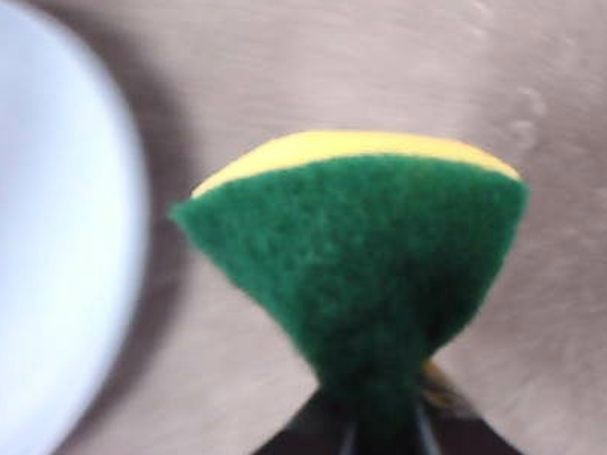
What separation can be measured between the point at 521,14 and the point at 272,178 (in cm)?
17.4

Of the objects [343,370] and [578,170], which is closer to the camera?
[343,370]

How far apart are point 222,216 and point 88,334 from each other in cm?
15.8

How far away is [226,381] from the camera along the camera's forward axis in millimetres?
245

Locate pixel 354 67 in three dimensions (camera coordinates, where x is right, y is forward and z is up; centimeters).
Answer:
(1.9, 25.5, 6.0)

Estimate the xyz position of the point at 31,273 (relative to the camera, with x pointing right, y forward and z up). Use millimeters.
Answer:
(-99, 264, -17)

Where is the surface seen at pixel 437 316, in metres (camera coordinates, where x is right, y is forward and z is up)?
(0.021, 0.106, -0.014)

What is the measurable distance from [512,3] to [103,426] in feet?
0.692

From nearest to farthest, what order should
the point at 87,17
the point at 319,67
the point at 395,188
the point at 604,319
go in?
1. the point at 395,188
2. the point at 604,319
3. the point at 319,67
4. the point at 87,17

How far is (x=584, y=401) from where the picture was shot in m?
0.209

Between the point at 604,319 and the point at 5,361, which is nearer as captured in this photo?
the point at 604,319

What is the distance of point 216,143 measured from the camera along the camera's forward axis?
0.264 m

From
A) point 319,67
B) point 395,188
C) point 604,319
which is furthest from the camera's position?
point 319,67

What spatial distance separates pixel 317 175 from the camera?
0.338ft

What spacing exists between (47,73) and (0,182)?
0.150ft

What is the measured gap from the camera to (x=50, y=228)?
0.266m

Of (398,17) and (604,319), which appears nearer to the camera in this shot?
(604,319)

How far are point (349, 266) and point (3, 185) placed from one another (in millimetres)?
212

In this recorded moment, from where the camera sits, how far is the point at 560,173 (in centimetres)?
22.6

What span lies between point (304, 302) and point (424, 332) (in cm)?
1.9

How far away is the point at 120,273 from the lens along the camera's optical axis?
0.245 meters

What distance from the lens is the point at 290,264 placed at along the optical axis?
0.104 m

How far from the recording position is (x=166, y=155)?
0.880 feet
